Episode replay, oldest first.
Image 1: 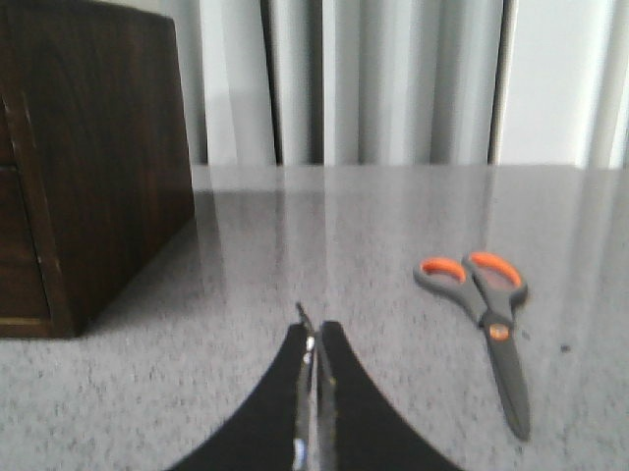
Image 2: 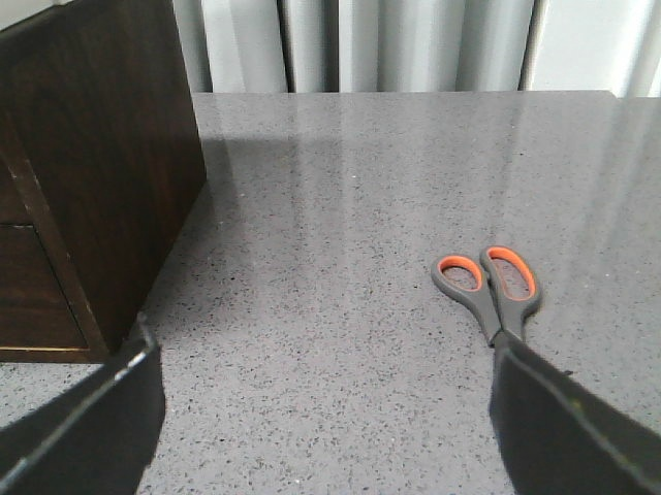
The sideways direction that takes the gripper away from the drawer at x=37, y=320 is right.
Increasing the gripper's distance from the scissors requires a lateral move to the left.
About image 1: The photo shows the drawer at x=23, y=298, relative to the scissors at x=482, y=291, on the left.
